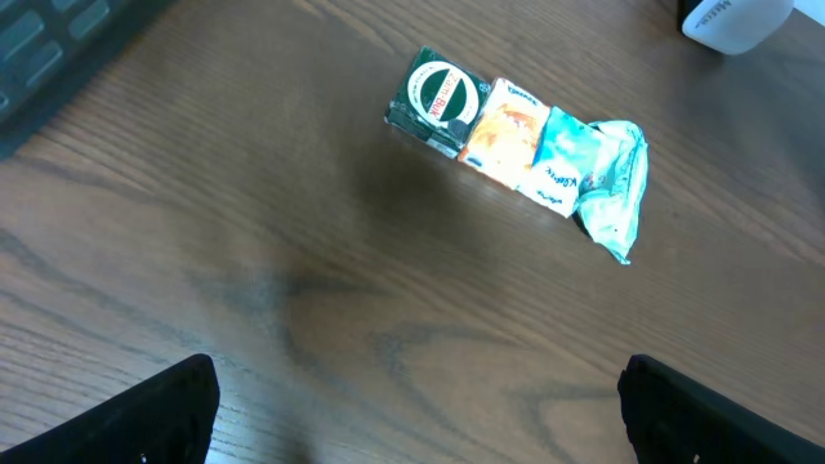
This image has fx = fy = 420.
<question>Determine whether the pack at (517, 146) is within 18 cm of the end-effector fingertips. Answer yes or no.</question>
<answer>no</answer>
